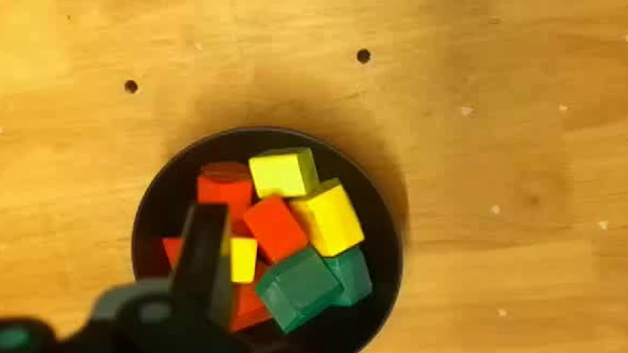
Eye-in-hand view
Input: What gripper opening do I need for the green block seen at (299, 287)?
A. 1.8 in
B. 3.1 in
C. 1.1 in
D. 0.7 in
Output: A
Input: Need depth of the red block seen at (275, 228) from the camera.
A. 40.1 in
B. 10.2 in
C. 20.2 in
Output: C
Input: how far away is the yellow block seen at (323, 212) from the camera in this shot
A. 19.8 in
B. 28.0 in
Output: A
